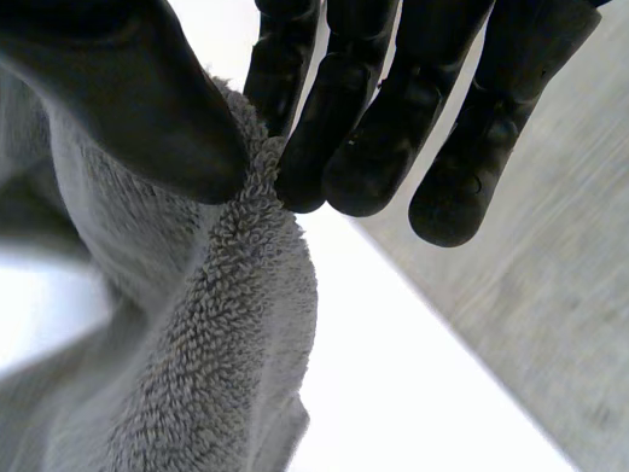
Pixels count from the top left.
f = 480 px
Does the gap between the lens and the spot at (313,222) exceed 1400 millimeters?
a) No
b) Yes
a
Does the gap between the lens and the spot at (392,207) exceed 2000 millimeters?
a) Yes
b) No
b
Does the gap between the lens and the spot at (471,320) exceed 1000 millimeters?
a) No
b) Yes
a
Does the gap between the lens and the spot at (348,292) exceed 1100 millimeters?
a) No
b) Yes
a
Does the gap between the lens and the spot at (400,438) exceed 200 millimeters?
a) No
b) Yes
b
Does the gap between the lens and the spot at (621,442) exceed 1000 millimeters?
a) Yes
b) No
b
